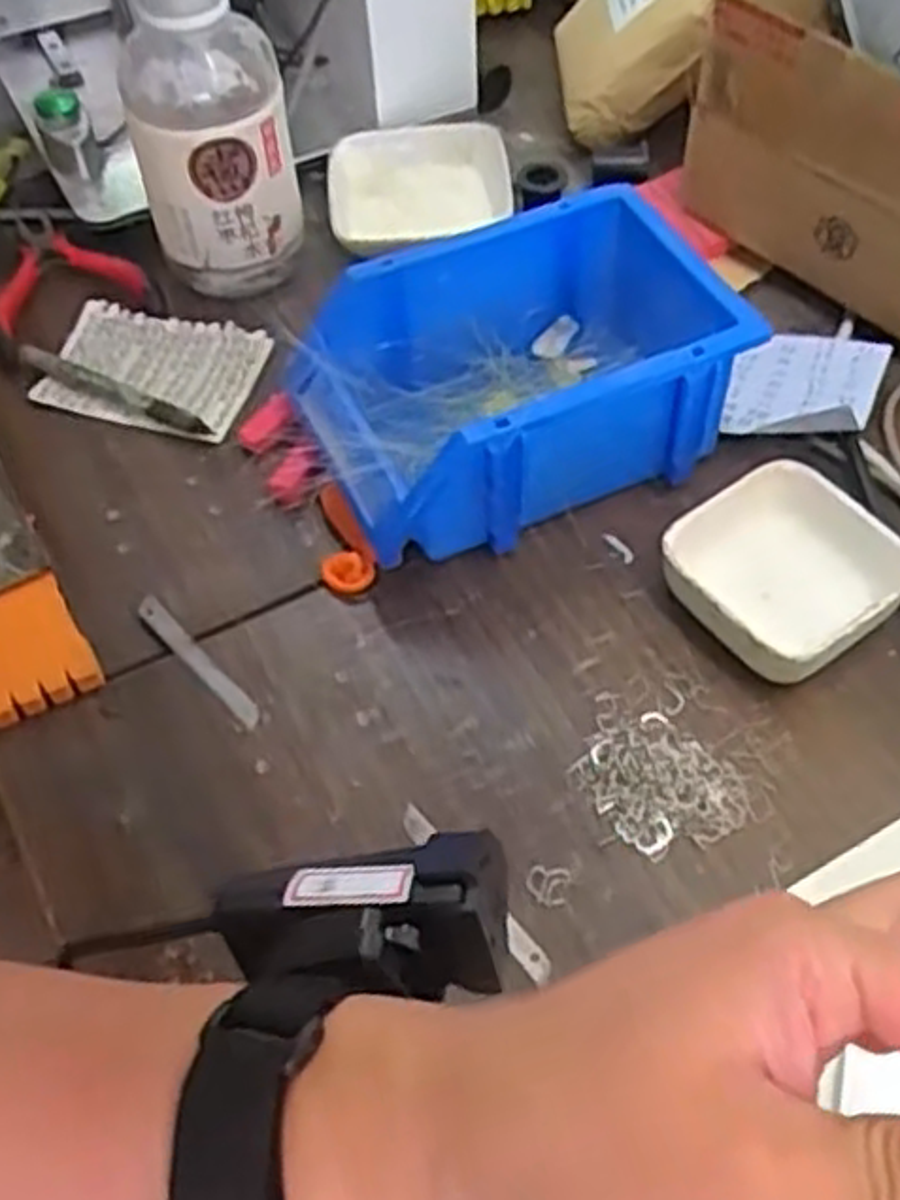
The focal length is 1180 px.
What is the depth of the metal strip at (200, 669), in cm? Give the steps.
Endpoints: (141, 601), (258, 725)
Physical span ≈ 7.1 cm
Span in pixels = √((258 − 141)² + (725 − 601)²) = 170 px
Distance = focal length × physical span ÷ span in pixels = 1180 × 7.1 ÷ 170 = 49.3 cm
